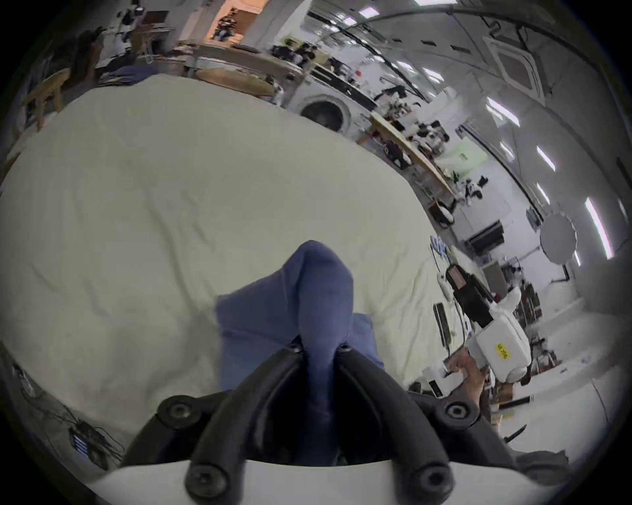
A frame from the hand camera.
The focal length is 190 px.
<question>Can you tell how far point (331, 90) is from the camera?
[A] 1720 millimeters
[B] 978 millimeters</question>
<answer>[B]</answer>
<question>Can you tell how far point (298, 137) is from the camera?
[A] 152 millimeters
[B] 309 millimeters
[C] 1276 millimeters
[D] 628 millimeters</question>
<answer>[D]</answer>
<question>Can you tell how far point (404, 163) is from the camera?
[A] 7564 millimeters
[B] 3797 millimeters
[C] 1906 millimeters</question>
<answer>[B]</answer>
<question>Can you tell how far point (233, 224) is from the camera?
[A] 672 millimeters
[B] 450 millimeters
[C] 202 millimeters
[D] 302 millimeters</question>
<answer>[D]</answer>
